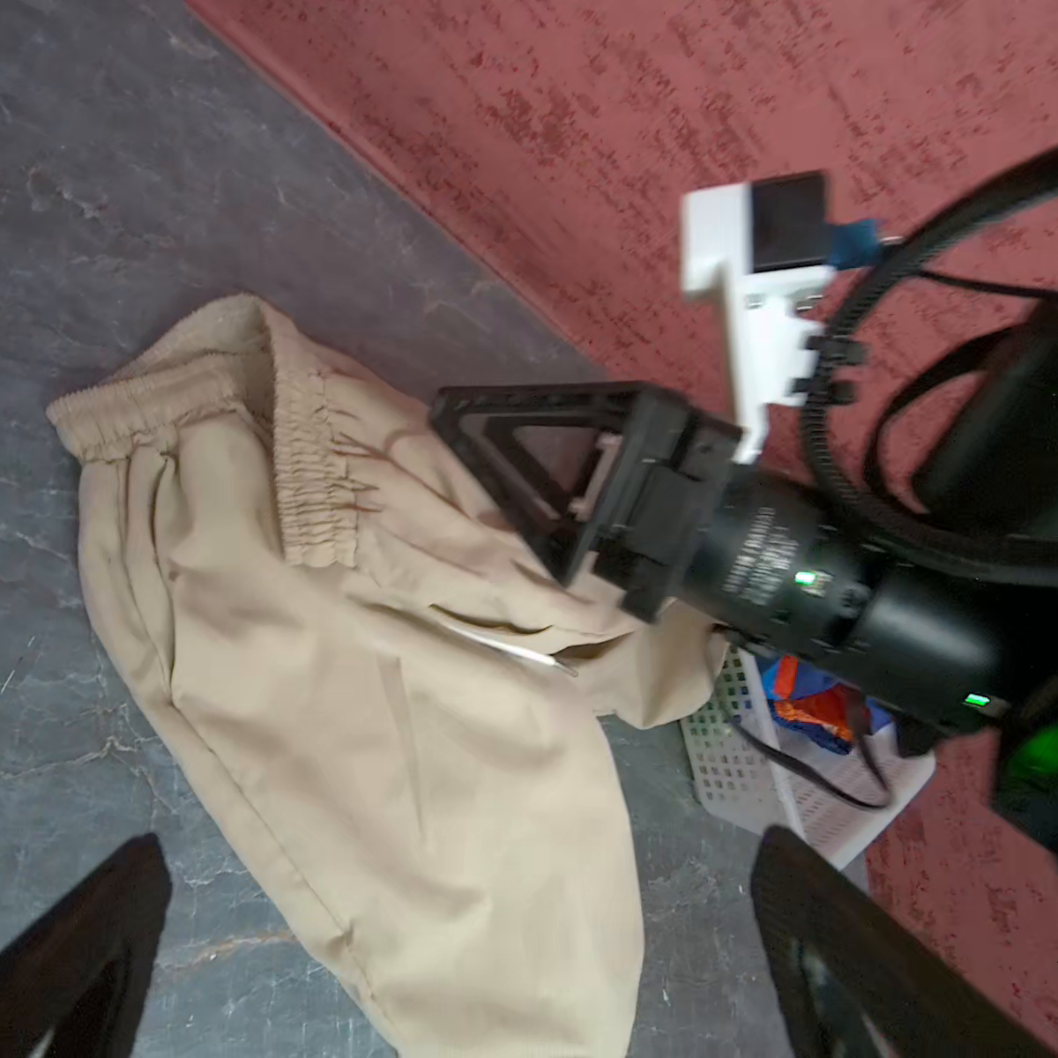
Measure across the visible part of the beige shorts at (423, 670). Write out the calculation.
True size ≈ 45.2 cm
Edges: (178, 324), (638, 972)
Size in pixels = √((638 − 178)² + (972 − 324)²) = 795 px
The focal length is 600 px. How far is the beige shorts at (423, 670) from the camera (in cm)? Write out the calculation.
Depth = focal length × true size / size in pixels = 600 × 45.2 / 795 = 34.1 cm
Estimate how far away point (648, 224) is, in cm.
53.4
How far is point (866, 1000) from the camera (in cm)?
7.0
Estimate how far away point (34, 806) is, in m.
0.264
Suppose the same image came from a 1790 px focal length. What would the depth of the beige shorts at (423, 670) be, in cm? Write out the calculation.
Depth = focal length × true size / size in pixels = 1790 × 45.2 / 795 = 101.8 cm
